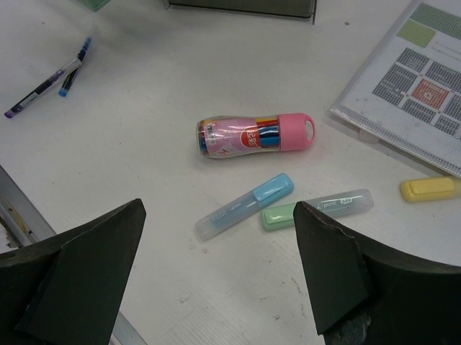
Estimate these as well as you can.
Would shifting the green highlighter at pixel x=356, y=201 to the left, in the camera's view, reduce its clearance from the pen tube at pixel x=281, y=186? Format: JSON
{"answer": "yes"}
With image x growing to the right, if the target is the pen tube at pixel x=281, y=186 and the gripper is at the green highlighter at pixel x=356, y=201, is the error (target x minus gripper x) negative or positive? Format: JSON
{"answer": "negative"}
